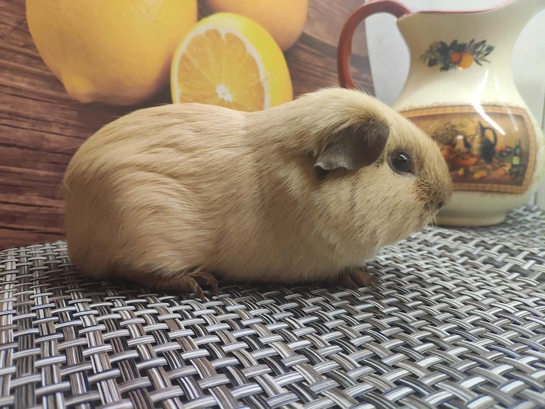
Relative to the camera, the guinea pig @ column 251, row 192 sits at a depth of two hundred thirty-six millimetres.
The scene depth at the surface at column 185, row 296 is two hundred thirty-four millimetres.
The distance between the camera and the surface at column 179, row 133 comes out to two hundred forty-six millimetres.
From the lens, the surface at column 280, row 199 is about two hundred thirty-two millimetres away.
The estimated depth of the surface at column 177, row 243 from the camera is two hundred thirty-four millimetres.
